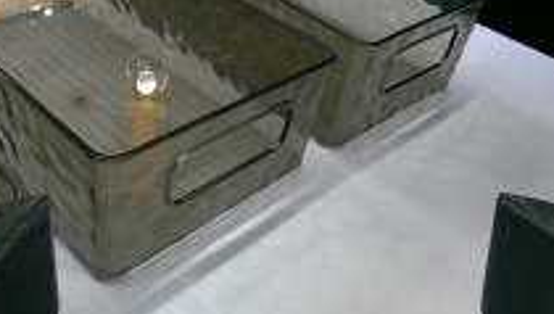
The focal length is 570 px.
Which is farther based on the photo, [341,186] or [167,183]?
[341,186]

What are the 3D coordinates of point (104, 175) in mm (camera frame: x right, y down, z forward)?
(-67, 7, 216)

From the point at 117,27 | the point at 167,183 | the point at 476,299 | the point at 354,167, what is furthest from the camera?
the point at 117,27

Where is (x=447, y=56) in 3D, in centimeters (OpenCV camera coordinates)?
(12.0, -7.1, 42.4)

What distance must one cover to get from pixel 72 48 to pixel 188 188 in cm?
16.5

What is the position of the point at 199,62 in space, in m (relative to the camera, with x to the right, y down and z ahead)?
(-0.053, -0.064, 0.386)

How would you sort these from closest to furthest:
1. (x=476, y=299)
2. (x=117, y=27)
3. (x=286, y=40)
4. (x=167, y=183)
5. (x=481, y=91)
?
(x=167, y=183) < (x=476, y=299) < (x=286, y=40) < (x=117, y=27) < (x=481, y=91)

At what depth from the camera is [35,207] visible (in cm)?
8.7

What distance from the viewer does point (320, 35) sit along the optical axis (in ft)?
1.113

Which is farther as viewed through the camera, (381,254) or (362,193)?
(362,193)

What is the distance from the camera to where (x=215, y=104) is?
1.261 feet

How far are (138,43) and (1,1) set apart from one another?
0.109 metres

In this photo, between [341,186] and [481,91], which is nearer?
[341,186]

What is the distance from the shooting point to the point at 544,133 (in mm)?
438

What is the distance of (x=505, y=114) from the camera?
44.9 centimetres

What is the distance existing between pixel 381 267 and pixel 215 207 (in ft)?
0.301

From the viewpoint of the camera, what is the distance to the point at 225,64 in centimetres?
36.9

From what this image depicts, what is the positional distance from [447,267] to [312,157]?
0.105 meters

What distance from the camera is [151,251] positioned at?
0.270 meters

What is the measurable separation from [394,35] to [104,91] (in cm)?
18.6

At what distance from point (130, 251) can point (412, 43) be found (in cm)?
21.8

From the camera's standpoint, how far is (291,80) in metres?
0.282

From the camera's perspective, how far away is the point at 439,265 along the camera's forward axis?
31.1 cm
